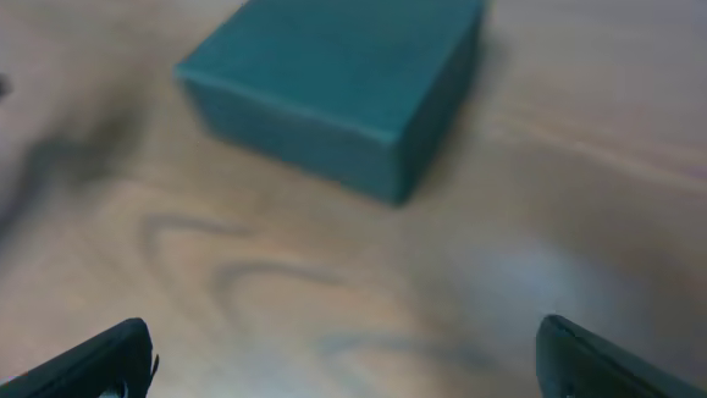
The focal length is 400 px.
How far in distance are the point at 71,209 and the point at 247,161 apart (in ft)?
0.580

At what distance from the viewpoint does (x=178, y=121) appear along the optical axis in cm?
41.2

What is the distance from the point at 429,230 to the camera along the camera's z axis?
0.305 meters

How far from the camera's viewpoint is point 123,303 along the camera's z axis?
30.4 centimetres

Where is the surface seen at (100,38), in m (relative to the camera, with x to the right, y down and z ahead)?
(-0.349, -0.222, 0.530)

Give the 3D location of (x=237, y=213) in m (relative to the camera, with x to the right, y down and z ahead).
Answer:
(-0.100, 0.012, 0.338)

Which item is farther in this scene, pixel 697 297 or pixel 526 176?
pixel 526 176

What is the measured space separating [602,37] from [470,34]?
177mm

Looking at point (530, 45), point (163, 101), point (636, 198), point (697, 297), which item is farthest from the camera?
point (163, 101)

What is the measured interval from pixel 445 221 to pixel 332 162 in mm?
97

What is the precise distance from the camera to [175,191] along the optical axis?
361 millimetres

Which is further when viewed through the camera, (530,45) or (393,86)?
(530,45)

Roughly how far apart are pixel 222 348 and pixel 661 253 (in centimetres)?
30.7

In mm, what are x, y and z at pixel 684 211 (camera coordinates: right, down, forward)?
(233, 9, 286)

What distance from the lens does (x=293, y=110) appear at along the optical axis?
0.277 m

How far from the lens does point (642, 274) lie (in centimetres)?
26.6

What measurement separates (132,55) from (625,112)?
547mm

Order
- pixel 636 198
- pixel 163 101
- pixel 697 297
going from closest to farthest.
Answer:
pixel 697 297 → pixel 636 198 → pixel 163 101

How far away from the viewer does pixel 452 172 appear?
0.331 meters

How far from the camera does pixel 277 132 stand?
1.028 feet

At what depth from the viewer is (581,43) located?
39.5cm

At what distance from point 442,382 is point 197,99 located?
29.1 cm

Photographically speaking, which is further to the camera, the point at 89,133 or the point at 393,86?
the point at 89,133
